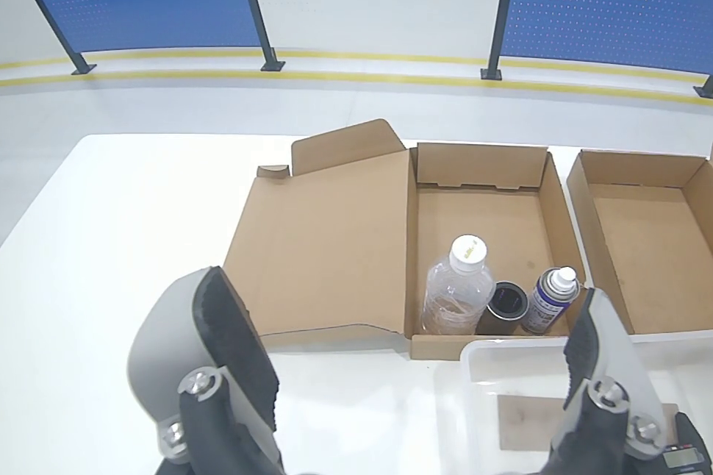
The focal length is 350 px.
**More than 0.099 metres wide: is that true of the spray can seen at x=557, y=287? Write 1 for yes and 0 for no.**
0

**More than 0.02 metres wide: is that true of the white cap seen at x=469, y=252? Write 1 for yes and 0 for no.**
1

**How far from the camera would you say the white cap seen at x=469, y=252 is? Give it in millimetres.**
297 millimetres

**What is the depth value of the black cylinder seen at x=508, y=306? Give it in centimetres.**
41 centimetres

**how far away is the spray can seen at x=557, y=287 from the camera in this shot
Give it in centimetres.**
37 centimetres

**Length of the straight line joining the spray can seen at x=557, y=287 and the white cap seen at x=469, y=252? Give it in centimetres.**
13 centimetres

